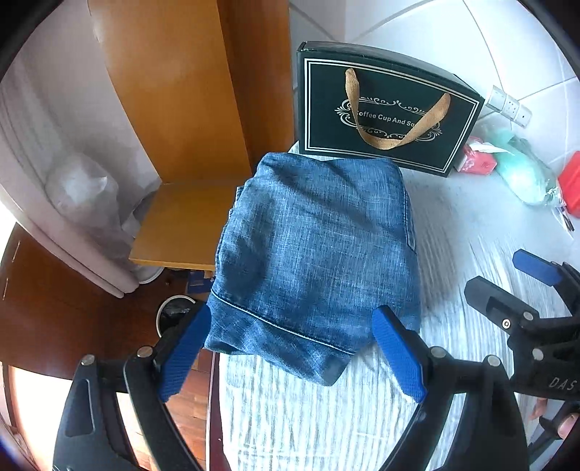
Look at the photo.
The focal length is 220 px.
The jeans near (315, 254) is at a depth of 20.0 cm.
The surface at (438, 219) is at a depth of 28.4 cm.
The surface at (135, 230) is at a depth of 76.6 cm.
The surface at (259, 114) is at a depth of 51.5 cm.
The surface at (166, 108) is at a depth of 39.5 cm.
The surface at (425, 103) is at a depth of 22.1 cm.
